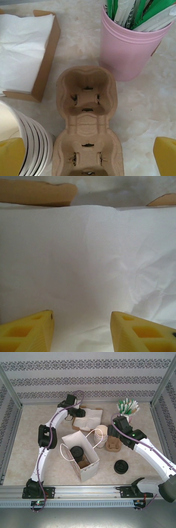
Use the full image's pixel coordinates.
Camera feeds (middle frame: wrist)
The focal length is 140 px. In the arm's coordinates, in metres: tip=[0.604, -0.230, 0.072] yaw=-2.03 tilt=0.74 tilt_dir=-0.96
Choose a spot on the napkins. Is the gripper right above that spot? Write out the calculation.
Napkins: at (76, 257)
Going straight down, the gripper lands at: (79, 316)
Error right in the picture ≈ -0.003 m
Error up in the picture ≈ 0.041 m
Picture right, in the arm's axes = (cos(yaw), sin(yaw)) = (cos(-2.03), sin(-2.03)) = (-0.443, -0.896)
Picture up, in the arm's axes = (-sin(yaw), cos(yaw)) = (0.896, -0.443)
Move = error right * picture right + error up * picture up = -0.003 * (-0.443, -0.896) + 0.041 * (0.896, -0.443) = (0.038, -0.015) m
Goal = tip + move = (0.604, -0.230) + (0.038, -0.015) = (0.642, -0.245) m
Distance to move = sqrt(0.038^2 + (-0.015)^2) = 0.041 m
Lined up (within 0.02 m)? 0.041 >= 0.02, so no
